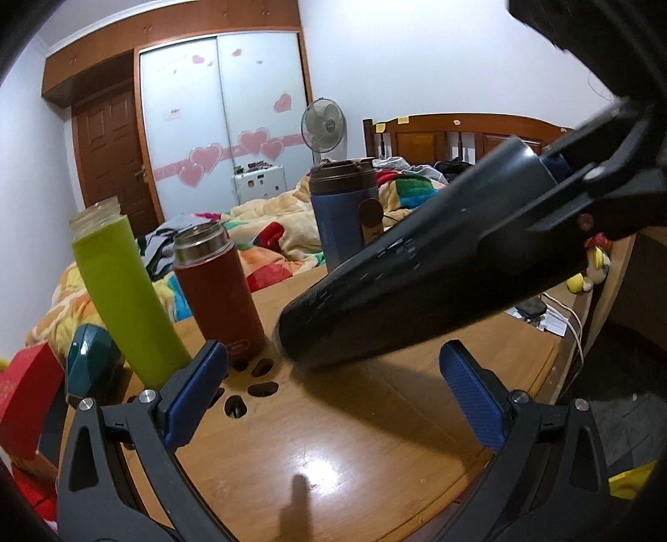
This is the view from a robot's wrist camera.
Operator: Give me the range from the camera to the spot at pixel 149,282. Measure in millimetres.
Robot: Close to 186 millimetres.
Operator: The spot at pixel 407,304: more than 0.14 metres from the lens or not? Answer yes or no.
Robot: no
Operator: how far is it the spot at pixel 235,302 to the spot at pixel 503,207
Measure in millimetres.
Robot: Around 201 millimetres, point to point.
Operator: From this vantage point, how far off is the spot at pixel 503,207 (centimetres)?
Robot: Roughly 7 centimetres from the viewpoint.
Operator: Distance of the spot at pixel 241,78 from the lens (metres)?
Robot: It's roughly 1.65 metres from the lens.
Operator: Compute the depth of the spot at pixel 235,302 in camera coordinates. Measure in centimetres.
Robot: It's roughly 21 centimetres from the lens.
